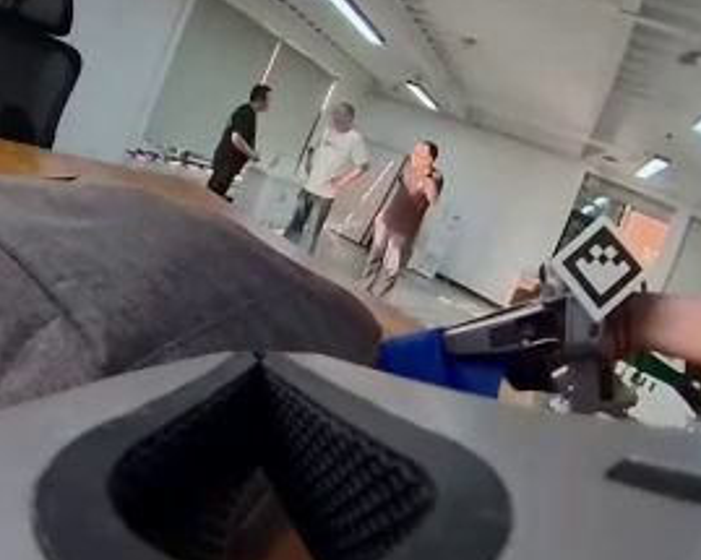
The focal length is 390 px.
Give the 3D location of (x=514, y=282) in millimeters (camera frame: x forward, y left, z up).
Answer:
(5141, -2075, -93)

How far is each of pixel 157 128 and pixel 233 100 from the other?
3.608 ft

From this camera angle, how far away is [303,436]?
9.8 centimetres

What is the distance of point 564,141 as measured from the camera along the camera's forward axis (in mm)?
4545

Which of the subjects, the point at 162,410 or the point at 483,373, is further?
the point at 483,373

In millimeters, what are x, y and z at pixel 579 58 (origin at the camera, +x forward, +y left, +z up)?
(2938, -2082, 1729)

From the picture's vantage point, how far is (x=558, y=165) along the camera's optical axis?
15.318 feet

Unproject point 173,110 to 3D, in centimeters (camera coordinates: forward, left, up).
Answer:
(377.2, 194.5, 182.9)

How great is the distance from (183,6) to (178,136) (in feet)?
4.97

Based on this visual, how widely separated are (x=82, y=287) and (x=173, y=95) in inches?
173.60

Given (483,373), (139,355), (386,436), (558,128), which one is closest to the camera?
(386,436)

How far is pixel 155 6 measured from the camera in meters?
2.87

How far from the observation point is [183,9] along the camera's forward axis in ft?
10.22

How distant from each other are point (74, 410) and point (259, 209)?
4771mm

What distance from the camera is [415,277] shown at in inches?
226.53

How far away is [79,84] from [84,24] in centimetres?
58.0

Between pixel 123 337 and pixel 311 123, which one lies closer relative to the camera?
pixel 123 337

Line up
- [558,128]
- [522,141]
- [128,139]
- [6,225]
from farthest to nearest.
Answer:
[522,141] > [558,128] > [128,139] > [6,225]

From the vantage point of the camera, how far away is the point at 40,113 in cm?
87.7

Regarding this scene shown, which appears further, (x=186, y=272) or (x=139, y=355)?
(x=186, y=272)

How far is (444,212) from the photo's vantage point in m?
5.30

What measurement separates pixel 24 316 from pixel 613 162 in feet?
18.26

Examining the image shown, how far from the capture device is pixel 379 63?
4574 mm
